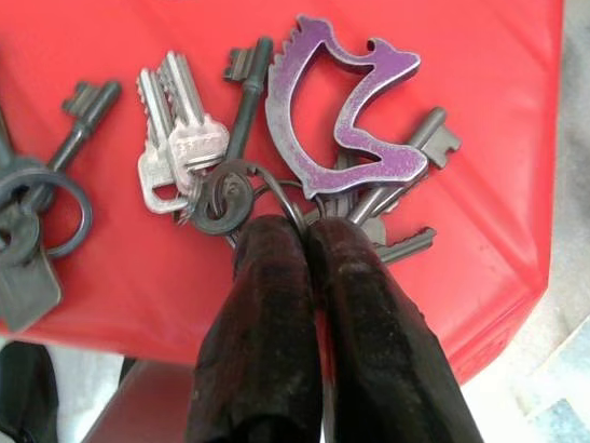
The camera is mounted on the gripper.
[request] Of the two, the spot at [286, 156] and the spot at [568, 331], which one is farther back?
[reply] spot at [568, 331]
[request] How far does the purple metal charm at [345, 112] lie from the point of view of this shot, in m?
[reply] 0.129
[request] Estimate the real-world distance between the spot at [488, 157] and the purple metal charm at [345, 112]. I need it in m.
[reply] 0.044
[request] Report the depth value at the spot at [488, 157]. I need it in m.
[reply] 0.129
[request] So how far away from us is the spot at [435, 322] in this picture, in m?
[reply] 0.127
